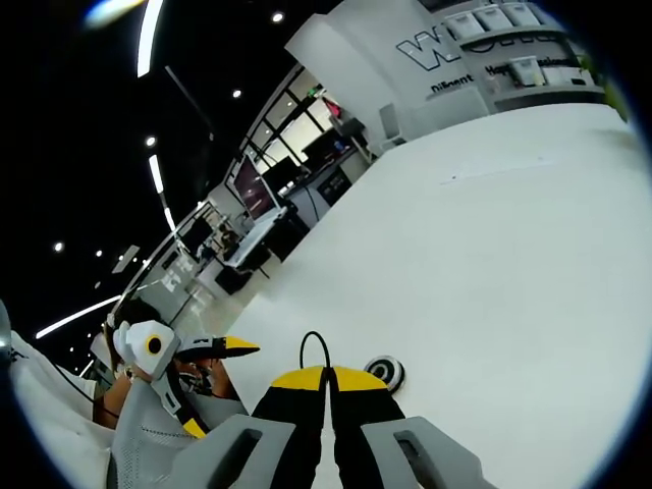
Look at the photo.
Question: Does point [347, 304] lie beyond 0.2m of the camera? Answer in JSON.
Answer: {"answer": true}

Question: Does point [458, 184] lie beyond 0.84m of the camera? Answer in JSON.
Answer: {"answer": false}

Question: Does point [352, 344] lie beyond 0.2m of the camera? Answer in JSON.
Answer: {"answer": true}

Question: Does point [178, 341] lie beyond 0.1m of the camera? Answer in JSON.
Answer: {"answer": true}

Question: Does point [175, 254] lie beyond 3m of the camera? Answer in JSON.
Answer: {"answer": true}

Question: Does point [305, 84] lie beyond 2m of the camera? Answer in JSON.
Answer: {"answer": true}

